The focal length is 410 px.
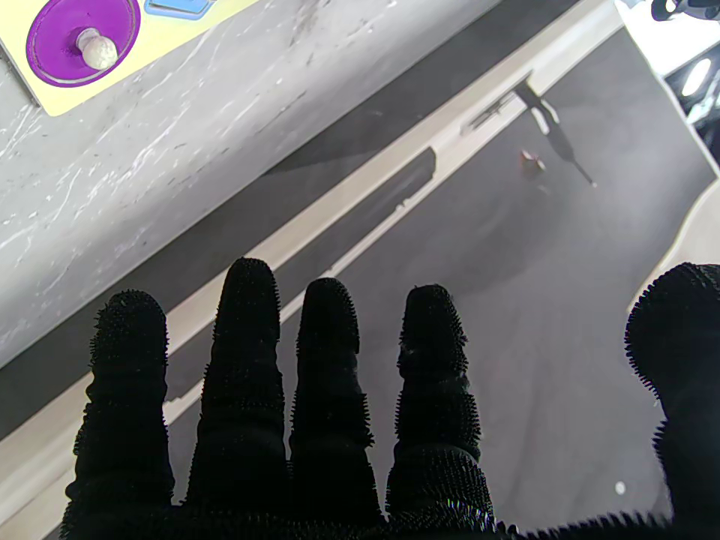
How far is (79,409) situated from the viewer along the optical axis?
15.55 inches

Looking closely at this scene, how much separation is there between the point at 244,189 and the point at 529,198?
0.510m

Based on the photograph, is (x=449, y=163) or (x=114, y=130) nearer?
(x=114, y=130)

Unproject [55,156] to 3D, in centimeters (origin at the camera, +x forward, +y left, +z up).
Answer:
(20.1, 16.0, 6.0)

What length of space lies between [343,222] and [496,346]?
0.321 meters

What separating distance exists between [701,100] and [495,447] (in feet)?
14.052

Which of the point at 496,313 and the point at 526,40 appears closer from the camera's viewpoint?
the point at 496,313

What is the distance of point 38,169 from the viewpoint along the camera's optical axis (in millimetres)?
197

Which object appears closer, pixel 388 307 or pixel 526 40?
pixel 388 307

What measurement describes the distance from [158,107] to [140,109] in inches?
0.60

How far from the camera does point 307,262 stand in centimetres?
55.9

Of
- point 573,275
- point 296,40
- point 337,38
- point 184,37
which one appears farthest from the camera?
point 573,275

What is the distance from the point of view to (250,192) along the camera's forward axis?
21.10 inches

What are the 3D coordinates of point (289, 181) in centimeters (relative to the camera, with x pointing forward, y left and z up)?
(56.4, 10.0, 12.2)

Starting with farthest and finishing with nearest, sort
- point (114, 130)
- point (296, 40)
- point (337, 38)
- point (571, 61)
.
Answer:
1. point (571, 61)
2. point (337, 38)
3. point (296, 40)
4. point (114, 130)

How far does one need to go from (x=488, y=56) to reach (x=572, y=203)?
0.315 meters

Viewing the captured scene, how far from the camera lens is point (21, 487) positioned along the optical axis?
356mm

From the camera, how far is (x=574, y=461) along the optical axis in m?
0.701

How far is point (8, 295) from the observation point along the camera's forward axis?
0.911 feet

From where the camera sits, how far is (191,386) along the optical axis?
0.468 metres

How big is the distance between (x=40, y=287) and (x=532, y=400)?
2.259 ft

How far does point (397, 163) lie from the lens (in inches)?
25.68

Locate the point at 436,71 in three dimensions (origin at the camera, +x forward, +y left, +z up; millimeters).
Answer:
(715, -127, 337)
